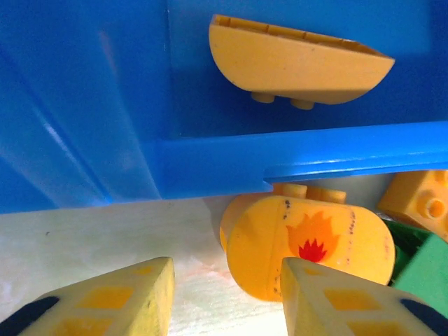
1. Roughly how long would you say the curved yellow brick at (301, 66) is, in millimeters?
59 millimeters.
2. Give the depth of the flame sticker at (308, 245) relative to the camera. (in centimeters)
9.8 centimeters.
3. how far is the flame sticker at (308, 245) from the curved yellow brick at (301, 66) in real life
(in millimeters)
63 millimeters.
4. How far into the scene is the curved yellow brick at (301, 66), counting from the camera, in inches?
3.7 inches.
